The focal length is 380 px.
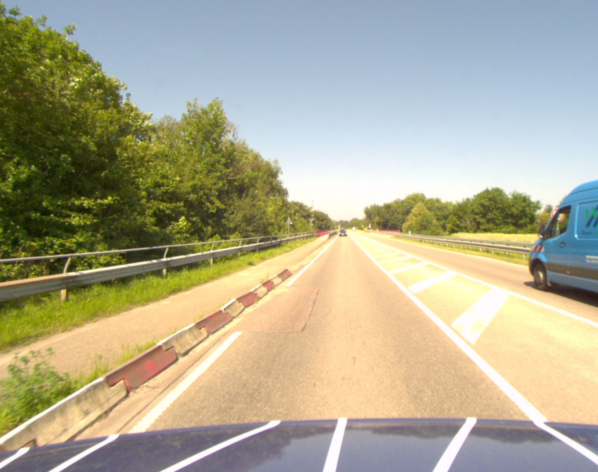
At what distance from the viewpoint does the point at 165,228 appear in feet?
60.1

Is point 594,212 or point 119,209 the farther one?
point 119,209

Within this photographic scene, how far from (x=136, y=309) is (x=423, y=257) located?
277 inches

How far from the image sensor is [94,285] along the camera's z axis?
904cm

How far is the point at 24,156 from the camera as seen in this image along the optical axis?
9.57 meters

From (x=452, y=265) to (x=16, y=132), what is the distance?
10508 millimetres

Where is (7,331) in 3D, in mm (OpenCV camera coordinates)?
(-4251, 1400, 6198)

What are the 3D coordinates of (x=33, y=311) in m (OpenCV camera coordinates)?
(-4.76, 1.36, 7.57)

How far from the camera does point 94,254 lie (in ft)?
32.4

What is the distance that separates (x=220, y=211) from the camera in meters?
24.1

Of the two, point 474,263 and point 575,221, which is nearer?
point 575,221

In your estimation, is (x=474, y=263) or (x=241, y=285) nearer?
(x=474, y=263)

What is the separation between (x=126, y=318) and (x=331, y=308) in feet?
13.2

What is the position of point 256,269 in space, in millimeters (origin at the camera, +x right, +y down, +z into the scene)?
(-1741, 1421, 16570)

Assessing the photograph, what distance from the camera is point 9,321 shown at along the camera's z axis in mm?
6450

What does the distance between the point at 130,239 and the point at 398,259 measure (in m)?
8.65

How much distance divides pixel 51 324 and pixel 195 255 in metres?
9.23

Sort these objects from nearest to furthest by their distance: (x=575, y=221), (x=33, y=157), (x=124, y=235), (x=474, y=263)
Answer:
(x=575, y=221) < (x=474, y=263) < (x=33, y=157) < (x=124, y=235)

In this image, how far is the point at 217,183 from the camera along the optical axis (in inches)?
979

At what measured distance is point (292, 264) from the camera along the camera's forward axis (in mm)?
18226

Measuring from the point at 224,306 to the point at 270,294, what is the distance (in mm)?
1715

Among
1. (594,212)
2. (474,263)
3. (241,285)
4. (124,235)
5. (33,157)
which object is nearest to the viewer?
(594,212)

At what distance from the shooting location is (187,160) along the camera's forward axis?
24700 mm
